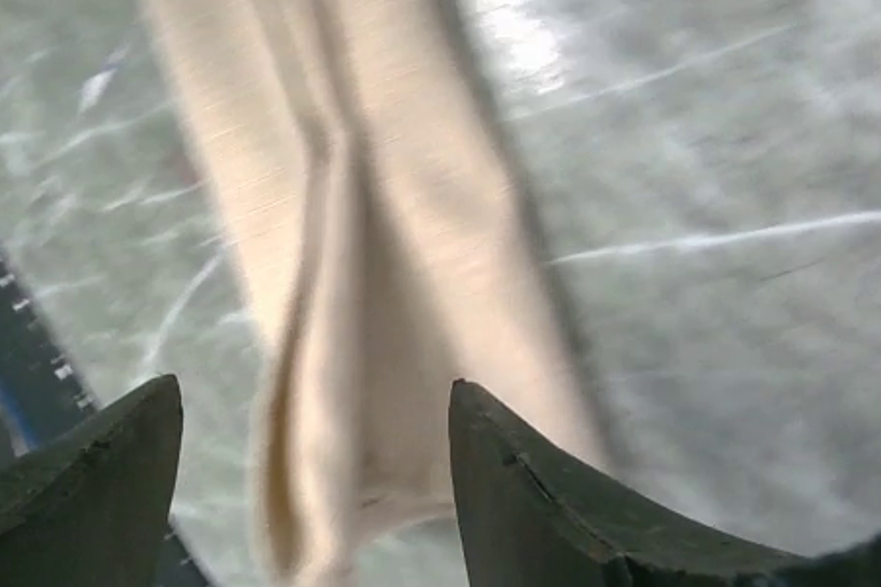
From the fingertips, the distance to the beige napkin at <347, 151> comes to 9 cm.
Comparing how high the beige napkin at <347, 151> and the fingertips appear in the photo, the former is higher.
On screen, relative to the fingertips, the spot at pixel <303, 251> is higher.
